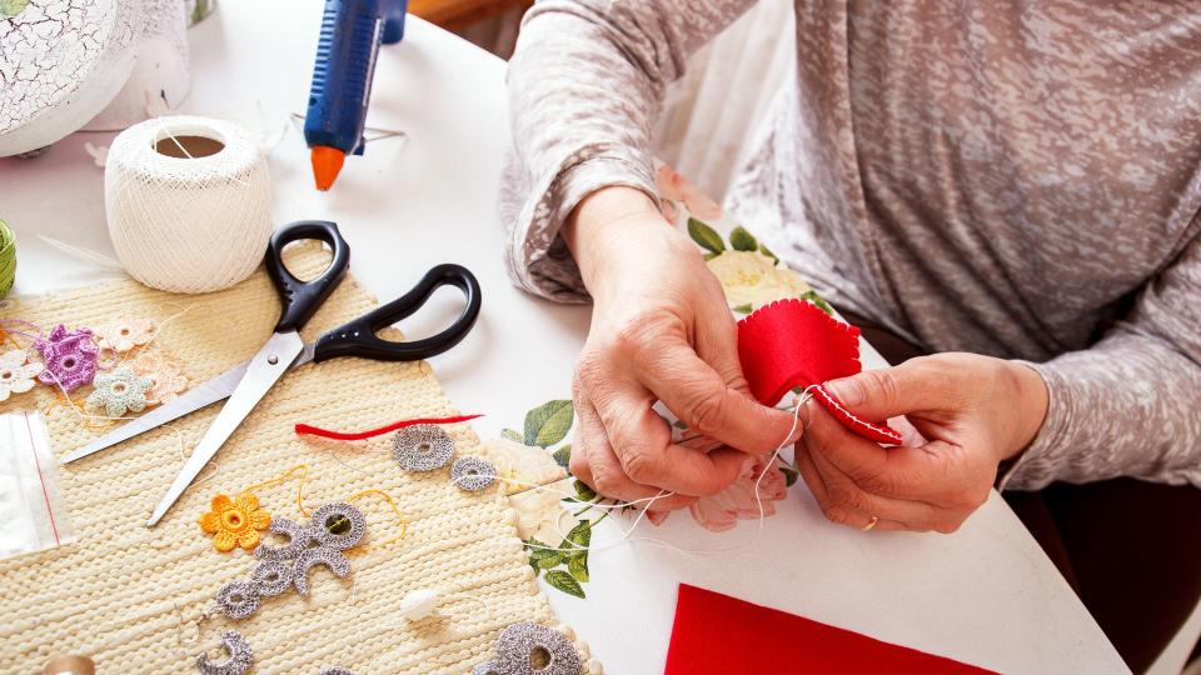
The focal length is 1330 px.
the depth at the black-handled scissors at pixel (299, 351)? No need to be exact. 546 mm, roughly.
Depth reading at the ball of white yarn at pixel (188, 203)? No need to be exact. It's 529 mm away.
Could you tell me the width of the ball of white yarn at pixel (188, 203)? No need to be exact. 68 mm, roughly.
Figure out the length of the black-handled scissors at pixel (299, 351). No need to be exact. It measures roughly 183 mm.
Say the depth of the red felt piece at pixel (803, 358). No need to be exact. About 535 mm.
